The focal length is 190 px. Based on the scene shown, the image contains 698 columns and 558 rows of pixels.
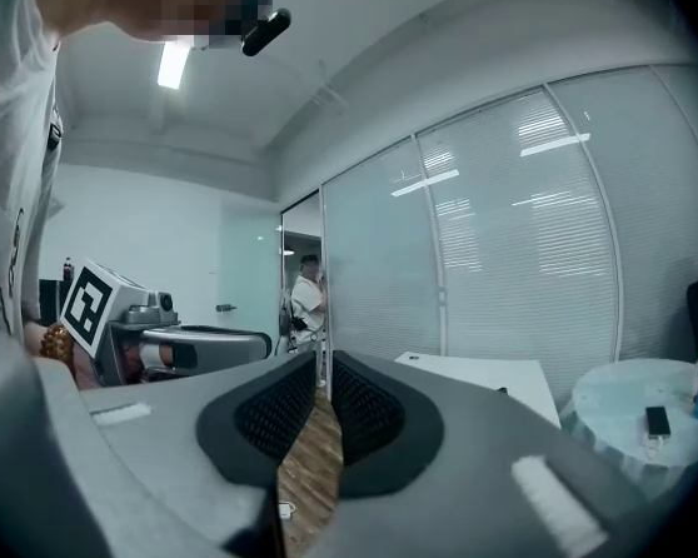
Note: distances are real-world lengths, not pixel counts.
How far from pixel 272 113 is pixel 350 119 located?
1.21 metres

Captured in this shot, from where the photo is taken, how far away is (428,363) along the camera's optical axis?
119.0cm

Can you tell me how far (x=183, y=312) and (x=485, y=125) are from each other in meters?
3.56

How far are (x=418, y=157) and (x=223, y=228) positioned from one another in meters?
2.51

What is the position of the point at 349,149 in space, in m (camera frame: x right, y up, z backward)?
(0.033, 1.499, -1.918)

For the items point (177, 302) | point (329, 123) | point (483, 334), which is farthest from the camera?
point (329, 123)

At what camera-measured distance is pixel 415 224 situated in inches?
60.19

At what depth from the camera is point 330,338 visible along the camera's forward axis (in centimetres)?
219.2

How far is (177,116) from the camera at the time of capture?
58.48 inches

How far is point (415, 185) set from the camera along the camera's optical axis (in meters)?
1.50

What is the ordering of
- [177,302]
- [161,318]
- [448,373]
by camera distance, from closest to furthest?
[161,318]
[448,373]
[177,302]

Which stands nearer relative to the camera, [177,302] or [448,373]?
[448,373]

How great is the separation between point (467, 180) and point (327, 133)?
192.3cm

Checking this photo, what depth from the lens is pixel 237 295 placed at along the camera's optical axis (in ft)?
7.63

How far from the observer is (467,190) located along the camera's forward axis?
1.23 metres

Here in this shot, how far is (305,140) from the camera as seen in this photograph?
94.15 inches

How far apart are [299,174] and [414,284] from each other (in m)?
2.26

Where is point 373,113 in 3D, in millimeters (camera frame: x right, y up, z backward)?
(315, 1829, -1670)

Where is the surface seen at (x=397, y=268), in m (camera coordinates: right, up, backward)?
(0.424, 0.090, -1.653)

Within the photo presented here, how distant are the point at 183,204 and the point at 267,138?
1697 millimetres

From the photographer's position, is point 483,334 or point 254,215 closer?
point 483,334

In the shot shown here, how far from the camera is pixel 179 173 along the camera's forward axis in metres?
1.72

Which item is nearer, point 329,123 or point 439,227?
point 439,227
